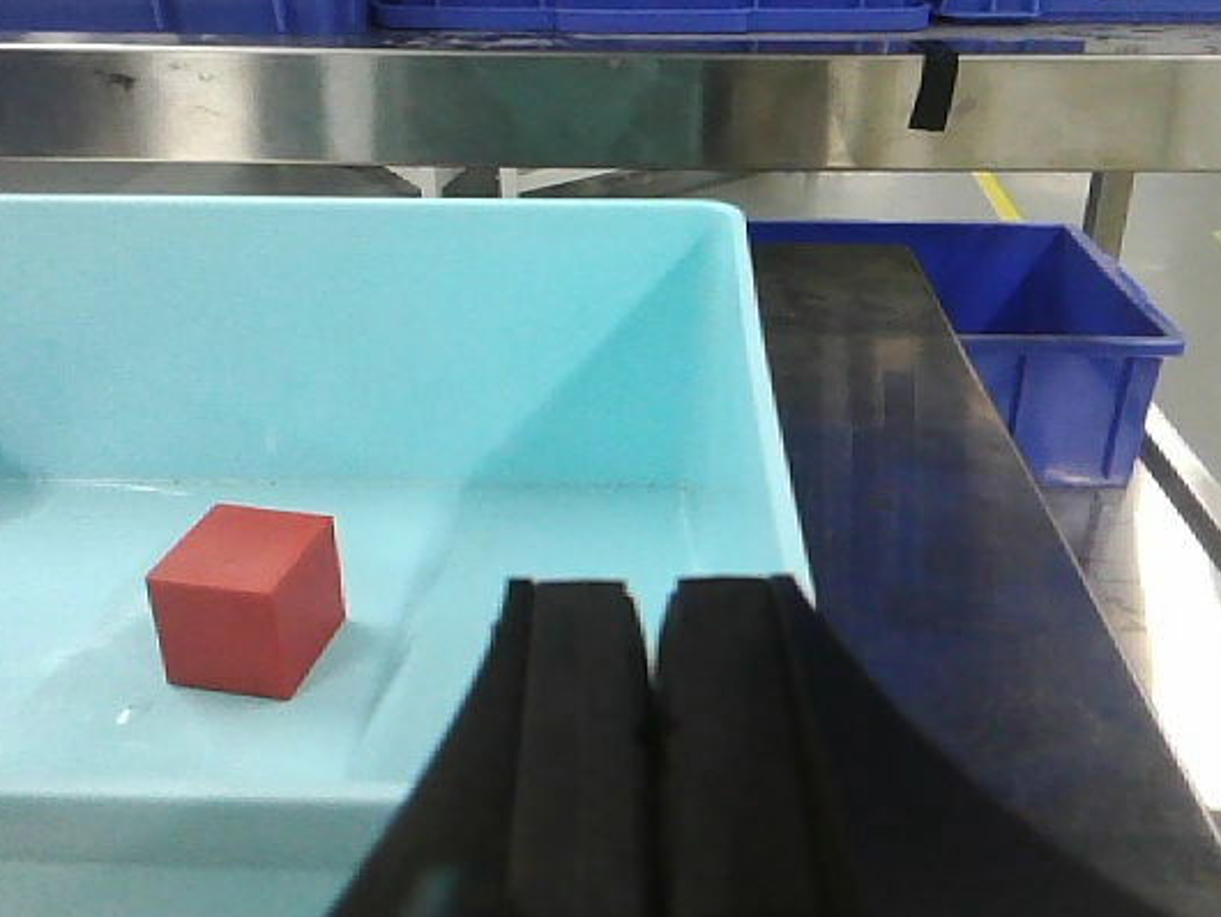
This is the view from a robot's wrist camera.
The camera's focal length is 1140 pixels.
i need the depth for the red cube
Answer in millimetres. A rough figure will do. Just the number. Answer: 272
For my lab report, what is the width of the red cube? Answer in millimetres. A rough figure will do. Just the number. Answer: 51
